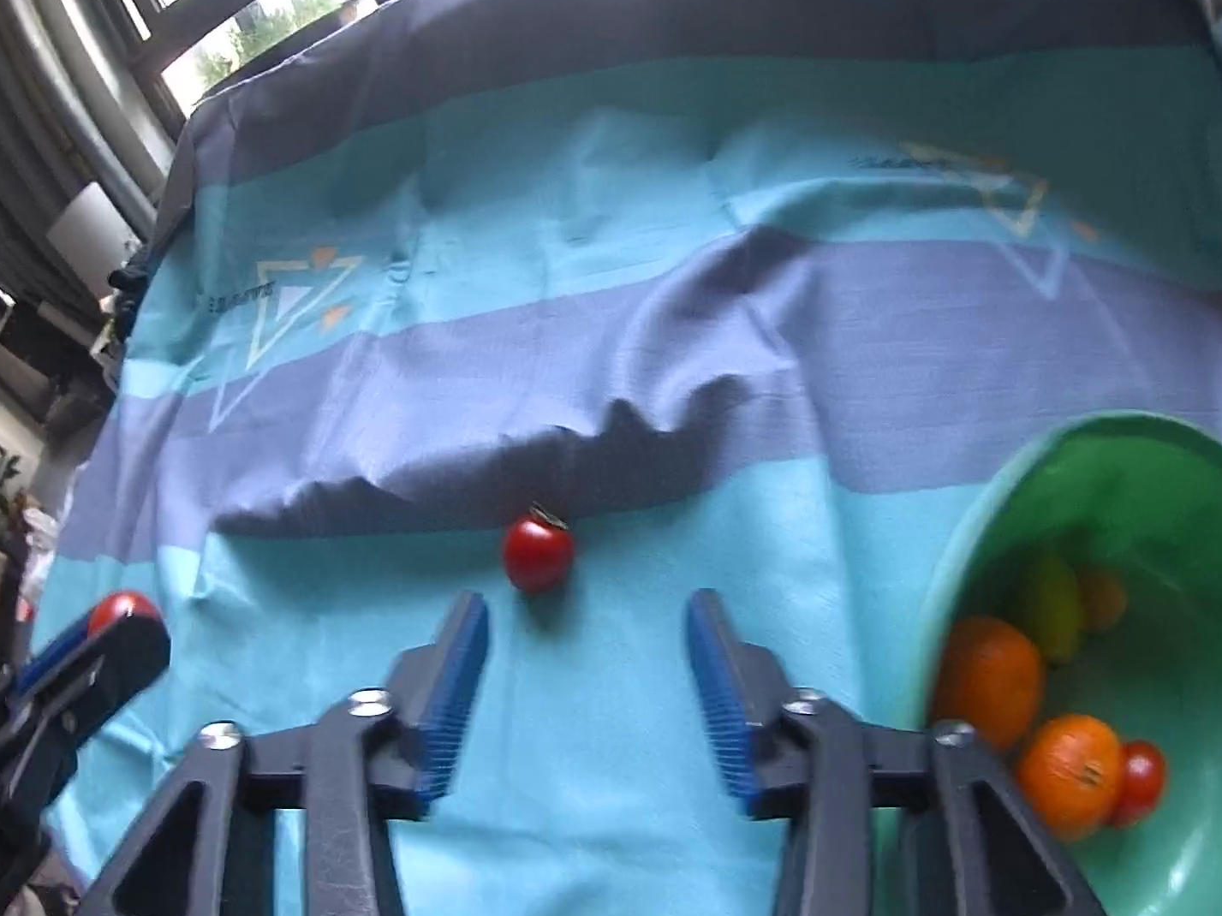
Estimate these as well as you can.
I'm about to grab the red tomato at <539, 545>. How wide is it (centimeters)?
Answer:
about 2.7cm
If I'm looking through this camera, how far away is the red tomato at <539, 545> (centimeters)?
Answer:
about 19.0cm
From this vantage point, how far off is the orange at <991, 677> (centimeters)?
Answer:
about 10.8cm
